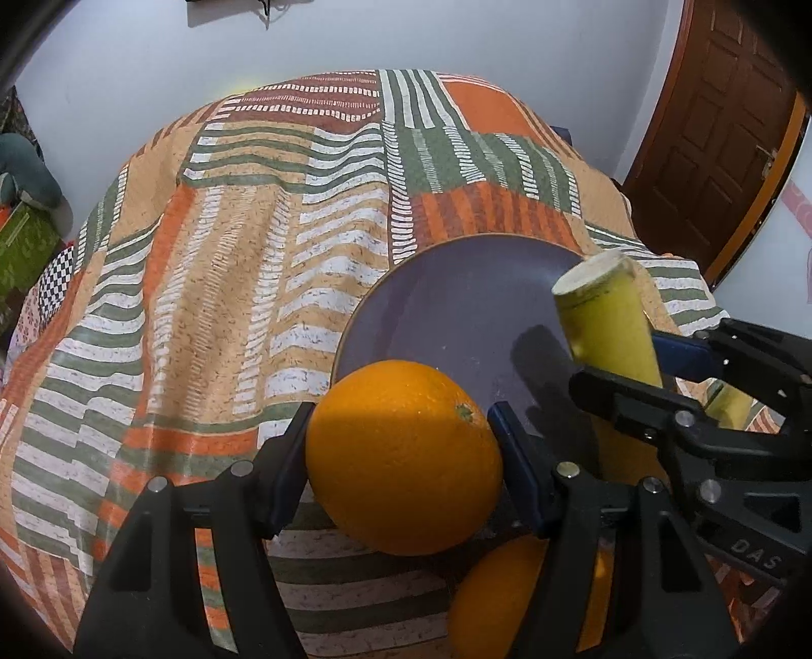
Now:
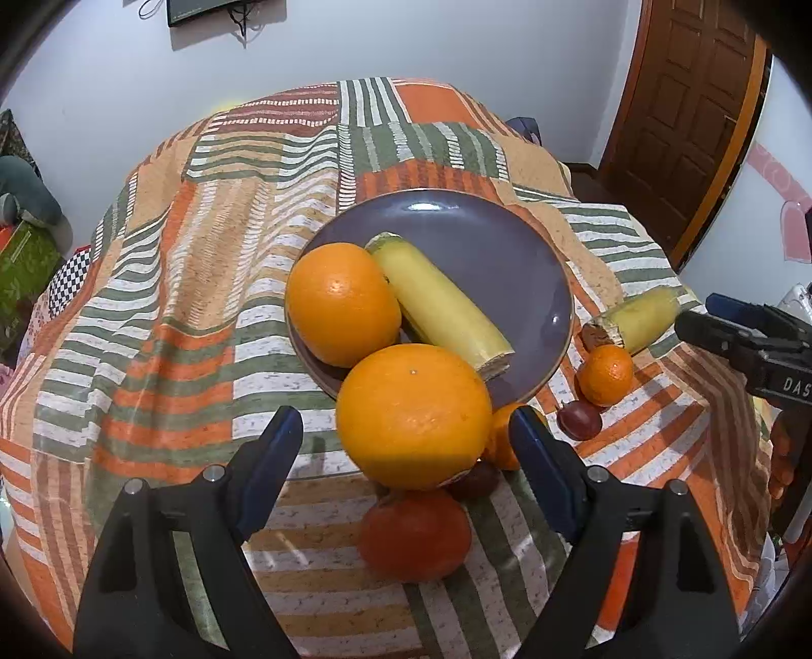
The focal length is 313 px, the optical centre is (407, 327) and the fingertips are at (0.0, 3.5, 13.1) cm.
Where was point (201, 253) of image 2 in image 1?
[197, 305]
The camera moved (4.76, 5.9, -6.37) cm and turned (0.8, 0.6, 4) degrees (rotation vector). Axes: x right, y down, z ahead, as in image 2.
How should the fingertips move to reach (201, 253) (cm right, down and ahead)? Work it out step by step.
Same point in image 1: (197, 305)
Lens distortion: too large to triangulate
Depth ≈ 21.2 cm
Right of the camera ≈ -17.0 cm
Down from the camera ≈ -6.1 cm
From the fingertips = (right, down, depth) - fingertips = (-17.0, -6.1, 21.2) - (0.0, 3.5, 13.1) = (-17.0, -9.6, 8.1) cm
Would the fingertips close on that exact spot? no
